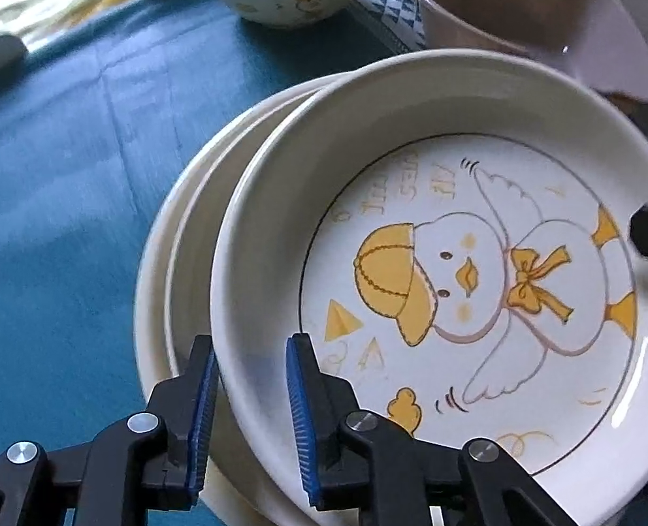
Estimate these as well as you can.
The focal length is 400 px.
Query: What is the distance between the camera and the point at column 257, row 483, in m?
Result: Approximately 0.10 meters.
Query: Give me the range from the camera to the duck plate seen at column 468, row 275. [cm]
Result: Roughly 13 centimeters.
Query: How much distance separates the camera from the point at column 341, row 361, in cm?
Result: 13 centimeters.
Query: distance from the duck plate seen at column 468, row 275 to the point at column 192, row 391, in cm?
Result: approx 10 centimeters
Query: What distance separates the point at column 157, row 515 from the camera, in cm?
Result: 13 centimeters, roughly.
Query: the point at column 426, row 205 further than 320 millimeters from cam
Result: no
